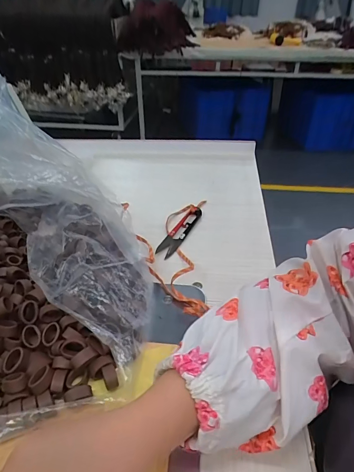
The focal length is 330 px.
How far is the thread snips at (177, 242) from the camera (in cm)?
43.5
